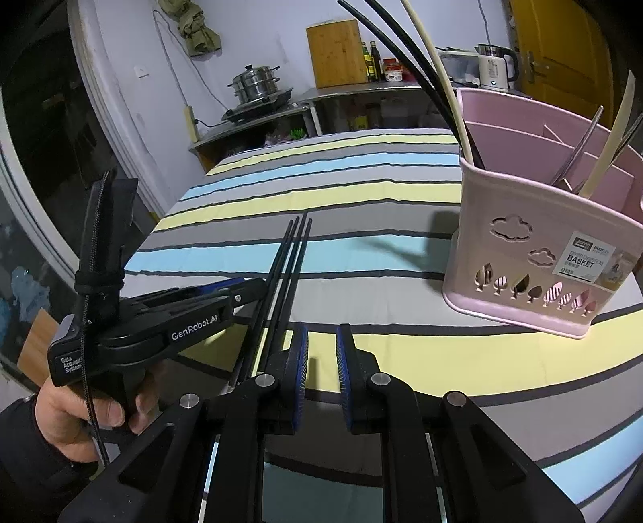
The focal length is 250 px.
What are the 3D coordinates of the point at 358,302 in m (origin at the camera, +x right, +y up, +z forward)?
(0.030, -0.026, 0.191)

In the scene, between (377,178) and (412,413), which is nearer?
(412,413)

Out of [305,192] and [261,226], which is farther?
[305,192]

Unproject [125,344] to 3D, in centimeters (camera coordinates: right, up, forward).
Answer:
(-9.1, -3.5, 8.7)

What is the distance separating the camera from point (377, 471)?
104 millimetres

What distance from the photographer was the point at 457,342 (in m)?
0.146

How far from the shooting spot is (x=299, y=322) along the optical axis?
0.632 ft

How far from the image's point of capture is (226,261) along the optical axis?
10.74 inches

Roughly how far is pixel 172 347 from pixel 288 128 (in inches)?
49.68

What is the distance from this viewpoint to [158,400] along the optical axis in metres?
0.167

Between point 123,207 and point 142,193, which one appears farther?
point 142,193

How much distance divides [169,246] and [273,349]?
0.904 feet

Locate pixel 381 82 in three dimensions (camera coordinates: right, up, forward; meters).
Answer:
(0.341, 1.018, 1.032)

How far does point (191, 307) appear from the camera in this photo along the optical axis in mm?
129

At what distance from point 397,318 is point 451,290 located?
0.046 meters

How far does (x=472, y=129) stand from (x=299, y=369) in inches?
6.11

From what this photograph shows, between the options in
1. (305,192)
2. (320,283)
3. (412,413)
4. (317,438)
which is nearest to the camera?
(412,413)

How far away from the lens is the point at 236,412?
0.062 m

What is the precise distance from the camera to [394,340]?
0.161m

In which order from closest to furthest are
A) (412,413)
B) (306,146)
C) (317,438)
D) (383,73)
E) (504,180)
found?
(412,413) → (504,180) → (317,438) → (306,146) → (383,73)

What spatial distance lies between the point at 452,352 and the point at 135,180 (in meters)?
0.219

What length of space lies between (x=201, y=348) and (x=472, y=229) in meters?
0.228

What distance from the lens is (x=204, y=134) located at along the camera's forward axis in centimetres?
122.2
